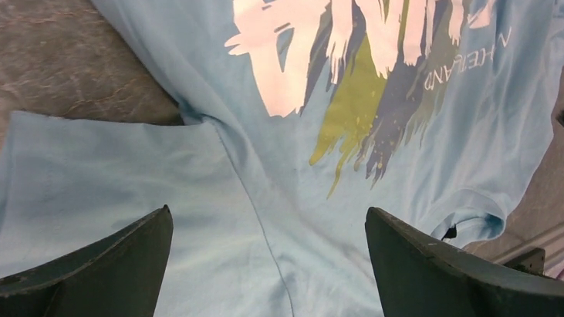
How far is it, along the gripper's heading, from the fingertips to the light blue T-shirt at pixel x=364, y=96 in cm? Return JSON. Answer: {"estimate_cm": 13.6}
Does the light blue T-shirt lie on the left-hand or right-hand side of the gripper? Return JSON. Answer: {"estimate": "right"}
